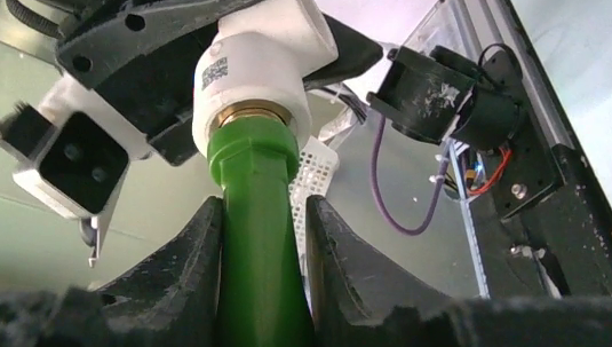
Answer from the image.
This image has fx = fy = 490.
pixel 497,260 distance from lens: 19.2 inches
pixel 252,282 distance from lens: 4.3 inches
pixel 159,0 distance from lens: 7.7 inches
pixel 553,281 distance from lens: 16.8 inches
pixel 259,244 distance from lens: 4.6 inches
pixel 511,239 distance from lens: 18.9 inches
